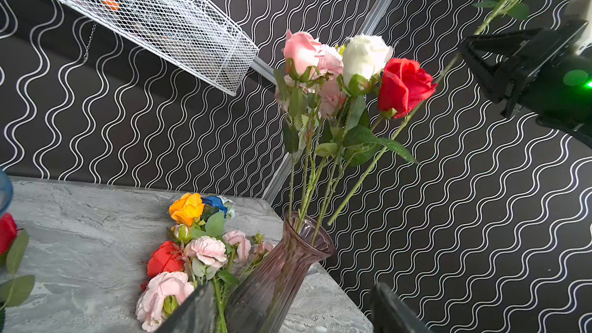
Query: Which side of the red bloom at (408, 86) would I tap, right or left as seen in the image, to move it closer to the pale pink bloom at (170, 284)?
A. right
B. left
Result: A
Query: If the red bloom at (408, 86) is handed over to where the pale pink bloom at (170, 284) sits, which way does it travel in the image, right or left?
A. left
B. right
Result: A
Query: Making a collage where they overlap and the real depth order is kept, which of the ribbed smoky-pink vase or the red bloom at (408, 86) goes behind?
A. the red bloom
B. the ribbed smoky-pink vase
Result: B
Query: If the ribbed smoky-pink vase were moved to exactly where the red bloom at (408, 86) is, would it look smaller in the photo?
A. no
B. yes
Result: A
